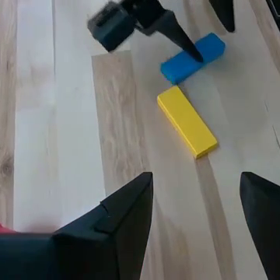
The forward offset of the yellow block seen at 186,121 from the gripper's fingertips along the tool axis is 14.4 centimeters.
